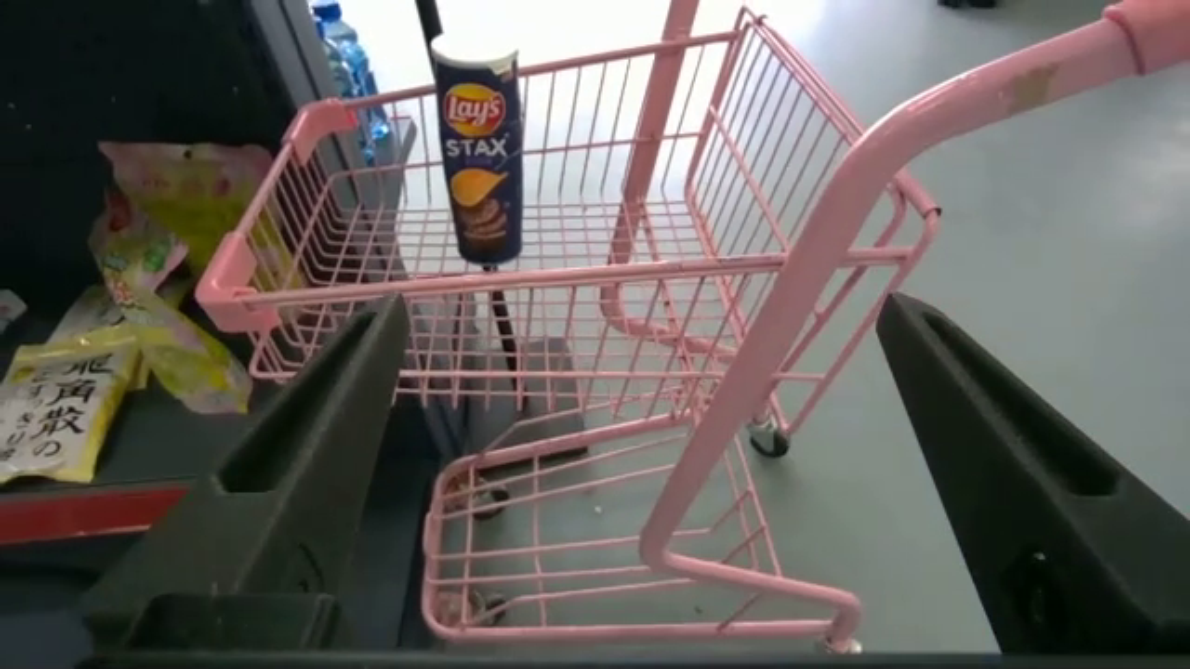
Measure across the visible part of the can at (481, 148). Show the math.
Real size ≈ 6.7 cm
Edge pixels: (443, 152), (521, 144)
Apparent size = √((521 − 443)² + (152 − 144)²) = 78 px
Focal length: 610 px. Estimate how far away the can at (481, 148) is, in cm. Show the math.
Distance = focal length × real size / apparent size = 610 × 6.7 / 78 = 52.4 cm
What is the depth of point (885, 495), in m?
1.05
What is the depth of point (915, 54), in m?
2.29
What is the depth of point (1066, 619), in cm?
7.2
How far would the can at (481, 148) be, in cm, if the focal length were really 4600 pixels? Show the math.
Distance = focal length × real size / apparent size = 4600 × 6.7 / 78 = 395.1 cm
